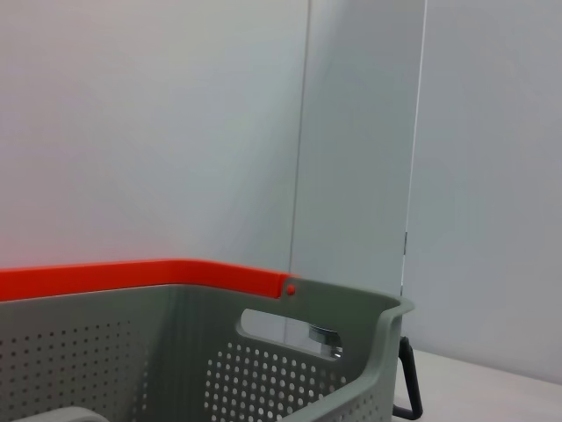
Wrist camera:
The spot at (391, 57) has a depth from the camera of 873 mm.
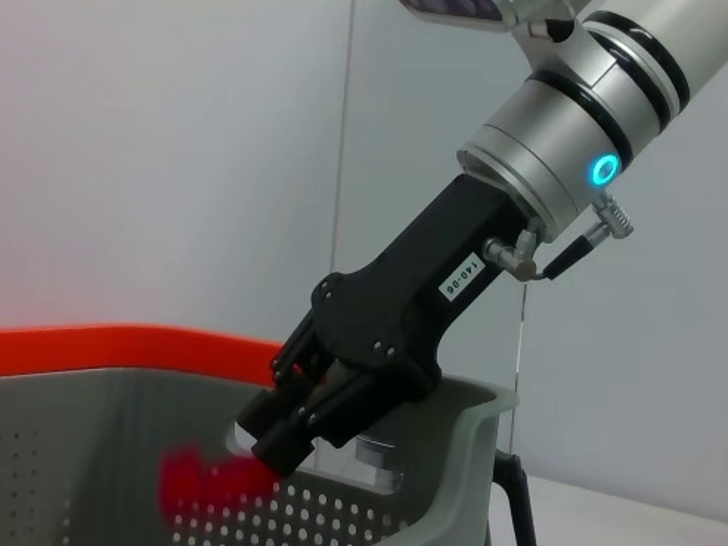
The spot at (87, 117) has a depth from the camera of 506 mm.
